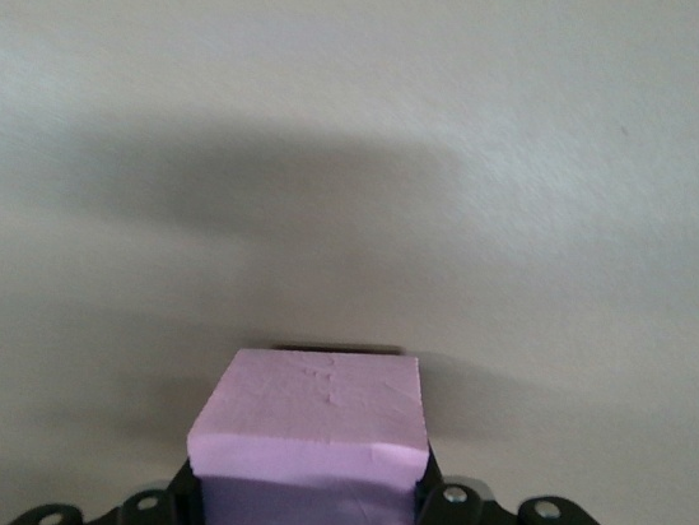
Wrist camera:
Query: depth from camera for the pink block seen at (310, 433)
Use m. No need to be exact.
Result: About 0.13 meters.
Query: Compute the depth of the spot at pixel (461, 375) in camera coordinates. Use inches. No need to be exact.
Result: Close to 7 inches.
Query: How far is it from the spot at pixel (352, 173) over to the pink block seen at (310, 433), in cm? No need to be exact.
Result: Around 9 centimeters, point to point.
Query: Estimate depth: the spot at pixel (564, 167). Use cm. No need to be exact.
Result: That's 17 centimeters.
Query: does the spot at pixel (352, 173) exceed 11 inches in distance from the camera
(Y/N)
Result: N.
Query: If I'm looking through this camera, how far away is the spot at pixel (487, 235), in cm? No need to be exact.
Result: Roughly 17 centimeters from the viewpoint.
